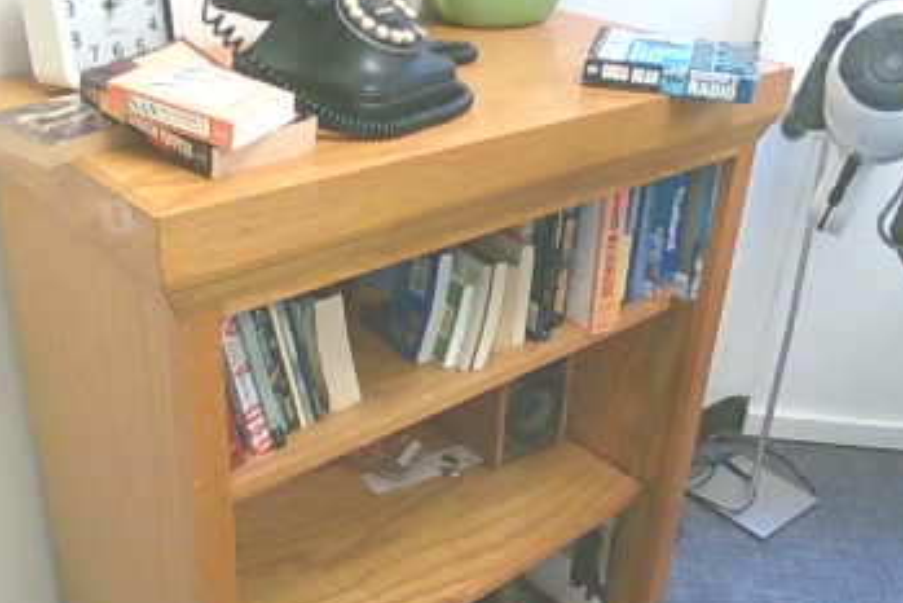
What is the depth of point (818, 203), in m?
0.88
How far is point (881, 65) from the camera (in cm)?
69.8
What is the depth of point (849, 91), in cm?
71.1
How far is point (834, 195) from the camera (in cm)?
85.7
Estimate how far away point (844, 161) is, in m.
0.85
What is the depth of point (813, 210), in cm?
89.5
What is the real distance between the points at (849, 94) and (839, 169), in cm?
15.9
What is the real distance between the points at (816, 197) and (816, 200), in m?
0.002
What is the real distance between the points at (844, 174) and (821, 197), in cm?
3.1
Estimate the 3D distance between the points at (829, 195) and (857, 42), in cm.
17.9
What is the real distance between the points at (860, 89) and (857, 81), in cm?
0.6
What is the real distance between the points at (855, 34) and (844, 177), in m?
0.17
